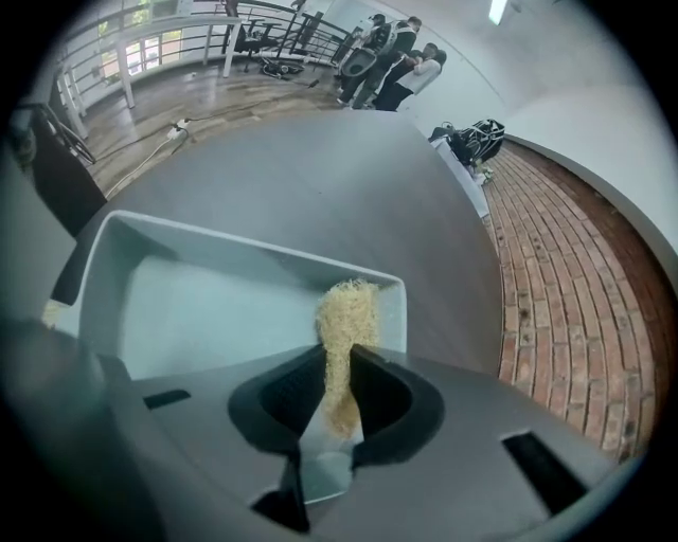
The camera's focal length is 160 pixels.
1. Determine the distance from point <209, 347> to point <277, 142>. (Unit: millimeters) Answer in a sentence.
distance from point <209, 347> to point <277, 142> is roughly 205 mm
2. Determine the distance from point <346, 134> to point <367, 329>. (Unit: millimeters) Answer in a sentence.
distance from point <346, 134> to point <367, 329> is roughly 277 mm
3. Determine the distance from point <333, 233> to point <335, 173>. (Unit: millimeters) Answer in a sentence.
distance from point <333, 233> to point <335, 173> is roughly 84 mm
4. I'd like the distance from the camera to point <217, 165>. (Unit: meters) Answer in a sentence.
The z-distance from the camera to point <217, 165> is 0.112 m.
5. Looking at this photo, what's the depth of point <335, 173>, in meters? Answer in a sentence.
Seen from the camera, point <335, 173> lies at a depth of 0.176 m.
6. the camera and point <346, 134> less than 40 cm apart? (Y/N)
Y.
